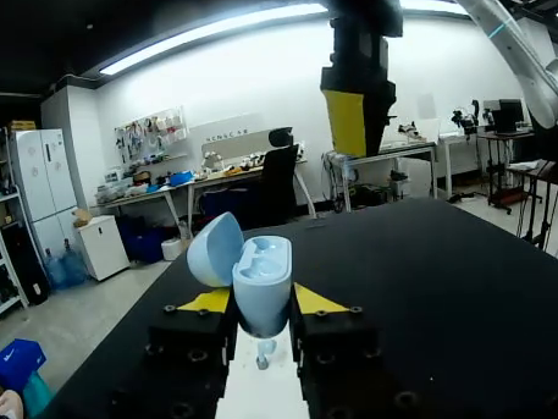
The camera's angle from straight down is 75 degrees.
